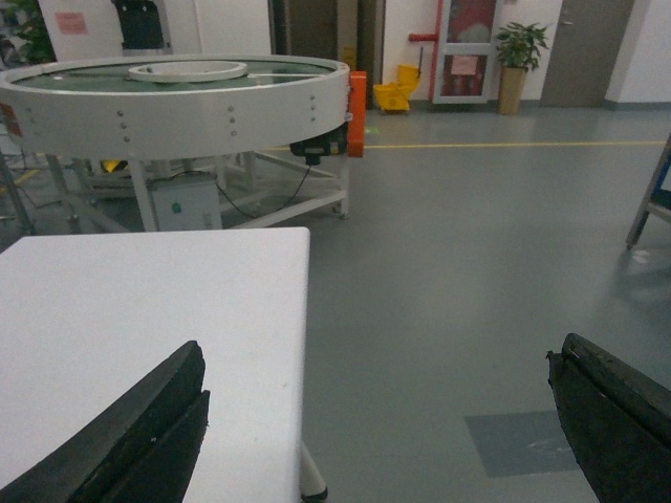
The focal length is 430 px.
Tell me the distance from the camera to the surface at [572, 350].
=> Approximately 9.5 centimetres
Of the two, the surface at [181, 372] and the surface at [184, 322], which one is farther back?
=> The surface at [184, 322]
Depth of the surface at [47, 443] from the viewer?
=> Approximately 36.9 centimetres
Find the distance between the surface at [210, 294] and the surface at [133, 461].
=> Approximately 51.8 centimetres
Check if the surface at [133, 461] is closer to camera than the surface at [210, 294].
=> Yes
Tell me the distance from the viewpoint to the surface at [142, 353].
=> Approximately 47.0 centimetres
